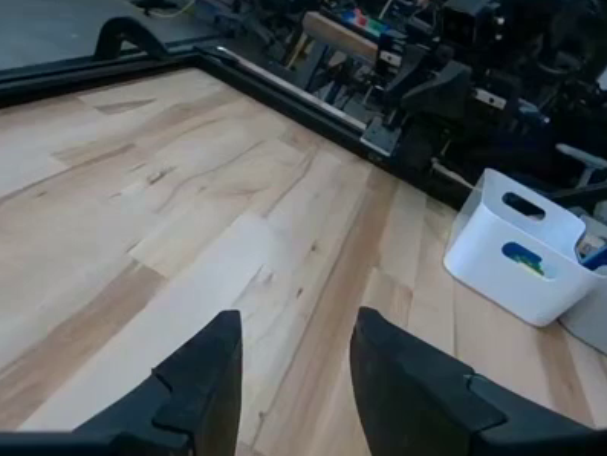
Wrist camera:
> What's the range from the camera to the spot at pixel 40,302? Measure in inches.
10.7
> How far into the scene is the spot at pixel 14,11, counting from the camera? Measure in inches.
126.7
> From the spot at pixel 49,106, how far is the spot at pixel 14,11? Measure in inches.
138.7
> Between the spot at pixel 421,46 and the spot at pixel 142,80, what's the distance? Measure in inches.
13.5
> Tell me the distance from the viewpoint to the spot at pixel 94,401. Measure in inches.
9.4
> Is it more than 7 in from the camera to the spot at pixel 49,106? Yes or no?
Yes
